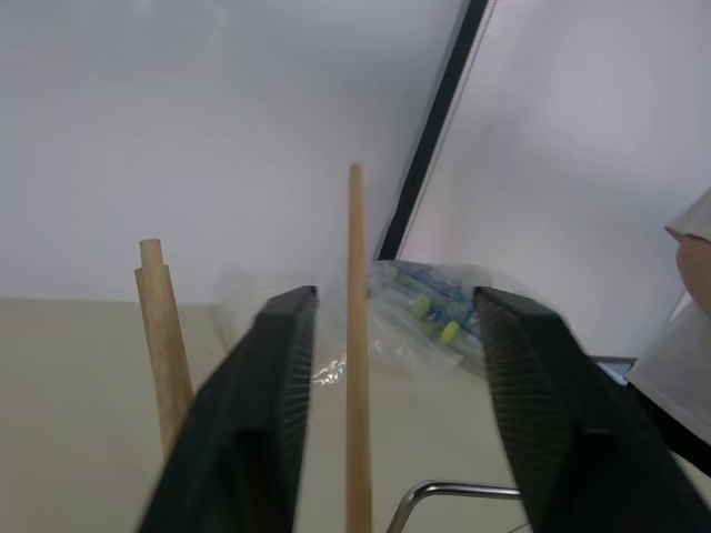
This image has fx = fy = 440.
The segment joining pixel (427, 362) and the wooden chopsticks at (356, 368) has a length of 16 in.
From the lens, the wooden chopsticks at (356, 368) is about 5 in away.
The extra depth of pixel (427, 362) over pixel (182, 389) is 16 in.
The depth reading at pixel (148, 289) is 5 in.
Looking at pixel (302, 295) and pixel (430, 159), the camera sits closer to pixel (302, 295).
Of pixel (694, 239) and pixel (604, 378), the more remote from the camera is pixel (694, 239).
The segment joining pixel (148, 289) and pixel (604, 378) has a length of 5 in.
